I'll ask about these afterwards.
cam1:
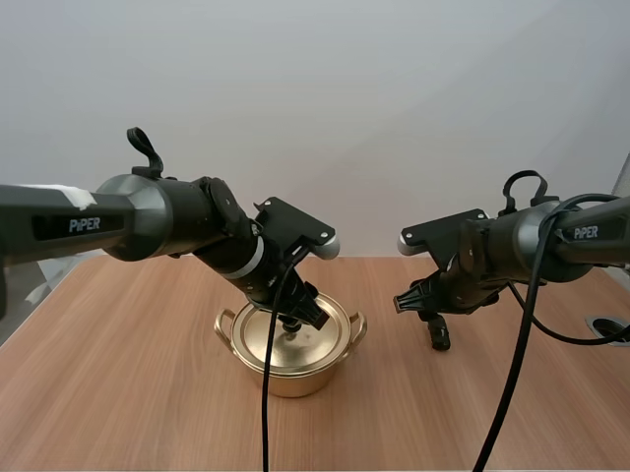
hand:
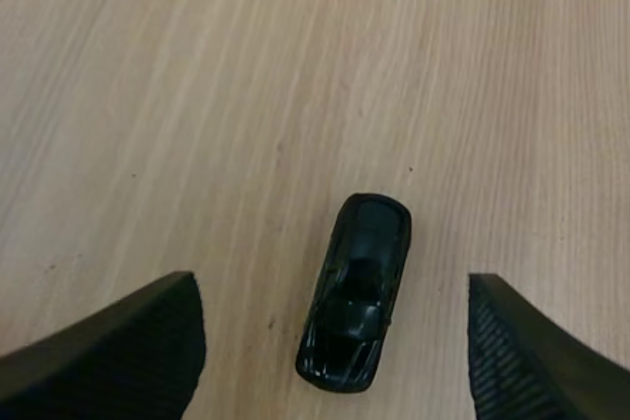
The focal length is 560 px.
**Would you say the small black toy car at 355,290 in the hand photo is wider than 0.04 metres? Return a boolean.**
false

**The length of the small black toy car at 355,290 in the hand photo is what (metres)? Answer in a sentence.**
A ruler laid along the small black toy car at 355,290 in the hand photo would read about 0.068 metres.

